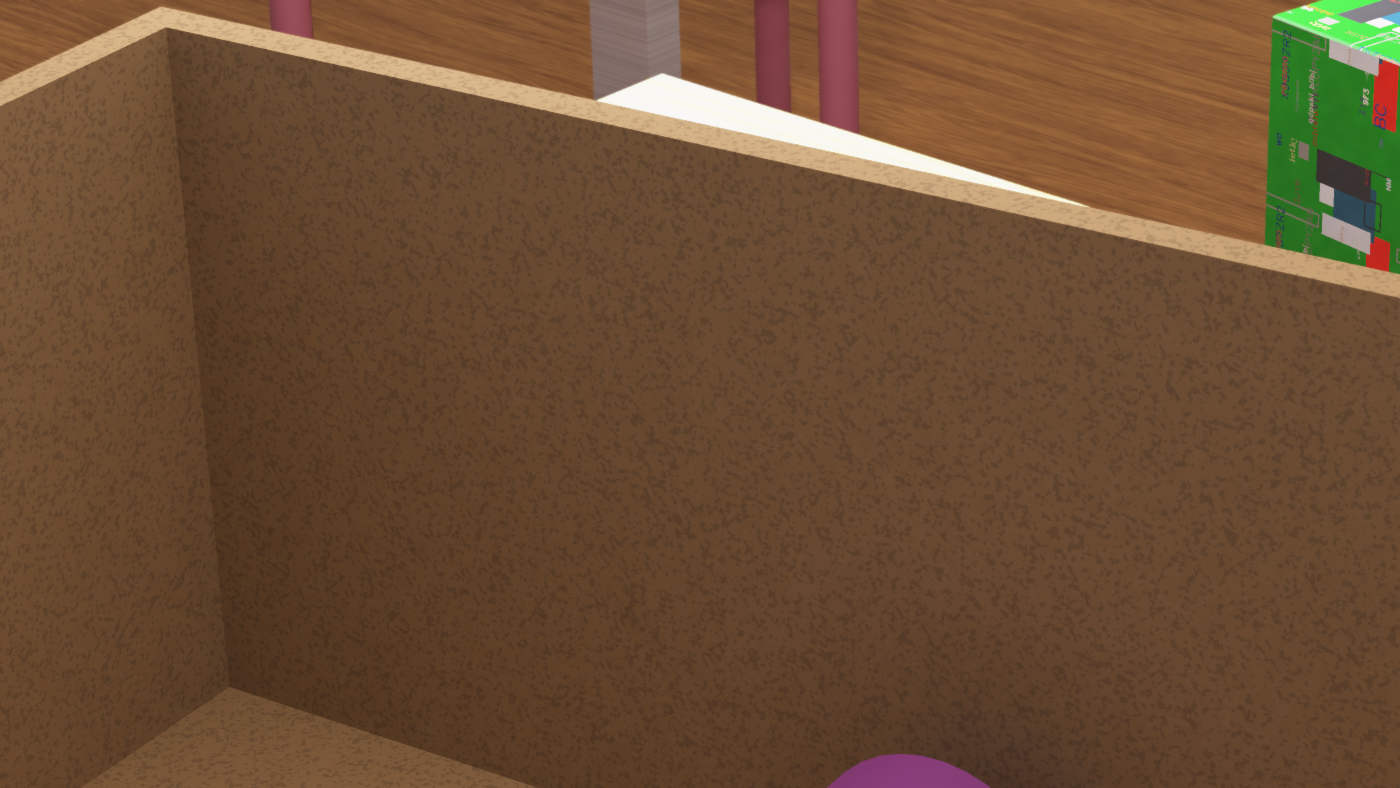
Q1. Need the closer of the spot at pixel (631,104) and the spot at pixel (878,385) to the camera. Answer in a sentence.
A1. Comparing the spot at pixel (631,104) and the spot at pixel (878,385), the smaller distance from the camera belongs to the spot at pixel (878,385).

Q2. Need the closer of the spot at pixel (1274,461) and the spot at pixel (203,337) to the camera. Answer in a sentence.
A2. Comparing the spot at pixel (1274,461) and the spot at pixel (203,337), the smaller distance from the camera belongs to the spot at pixel (1274,461).

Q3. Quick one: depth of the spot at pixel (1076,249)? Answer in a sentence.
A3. The estimated depth of the spot at pixel (1076,249) from the camera is 97.5 centimeters.

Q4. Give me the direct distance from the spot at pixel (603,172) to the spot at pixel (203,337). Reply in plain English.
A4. Straight-line distance, the spot at pixel (603,172) to the spot at pixel (203,337): 16.9 centimeters.

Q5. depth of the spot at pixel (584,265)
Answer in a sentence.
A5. The spot at pixel (584,265) sits 106.7 centimeters from the camera.

